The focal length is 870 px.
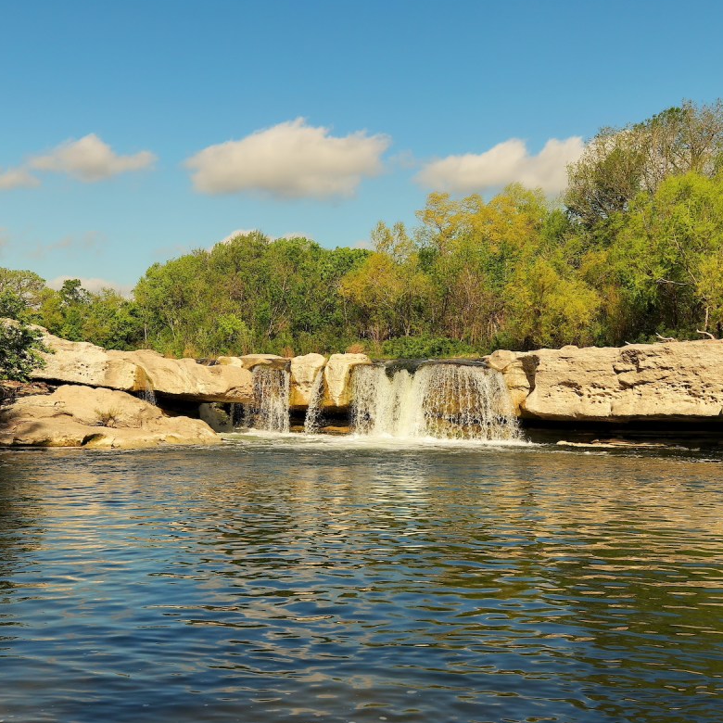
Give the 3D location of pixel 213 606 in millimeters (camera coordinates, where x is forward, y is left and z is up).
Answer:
(9706, 1652, -2740)

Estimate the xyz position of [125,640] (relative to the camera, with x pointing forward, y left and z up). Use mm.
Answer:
(8426, 2289, -2703)

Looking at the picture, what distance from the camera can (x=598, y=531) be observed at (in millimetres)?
14623

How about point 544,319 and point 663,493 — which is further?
point 544,319

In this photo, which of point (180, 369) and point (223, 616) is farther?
point (180, 369)

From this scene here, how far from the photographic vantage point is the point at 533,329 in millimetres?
54702

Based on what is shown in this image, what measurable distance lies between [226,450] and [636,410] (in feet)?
50.4

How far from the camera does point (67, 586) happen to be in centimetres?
1058

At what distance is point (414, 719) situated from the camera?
6.52 meters

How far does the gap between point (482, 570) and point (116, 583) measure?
15.5ft

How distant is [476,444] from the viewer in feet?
110

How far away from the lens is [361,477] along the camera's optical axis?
74.2 feet

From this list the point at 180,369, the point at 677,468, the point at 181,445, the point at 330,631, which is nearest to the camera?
the point at 330,631

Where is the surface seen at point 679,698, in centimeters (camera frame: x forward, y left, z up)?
(699, -257, -272)

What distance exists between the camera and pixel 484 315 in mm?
67492

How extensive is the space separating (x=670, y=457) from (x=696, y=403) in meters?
3.40

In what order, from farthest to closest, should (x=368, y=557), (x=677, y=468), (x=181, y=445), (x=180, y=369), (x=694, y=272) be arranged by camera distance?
(x=694, y=272), (x=180, y=369), (x=181, y=445), (x=677, y=468), (x=368, y=557)

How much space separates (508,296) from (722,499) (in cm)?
4292

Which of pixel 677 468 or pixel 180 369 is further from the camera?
pixel 180 369

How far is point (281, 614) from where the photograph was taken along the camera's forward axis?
371 inches

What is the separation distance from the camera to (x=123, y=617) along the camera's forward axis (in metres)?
9.21

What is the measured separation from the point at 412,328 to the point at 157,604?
63740mm

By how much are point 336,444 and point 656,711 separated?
26694mm
